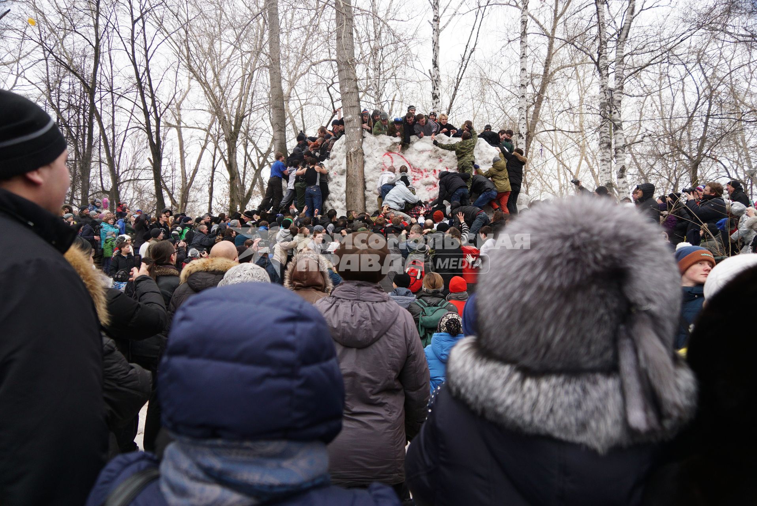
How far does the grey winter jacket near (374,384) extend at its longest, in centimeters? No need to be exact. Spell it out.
Seventy-eight centimetres.
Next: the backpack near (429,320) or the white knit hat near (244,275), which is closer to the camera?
The white knit hat.
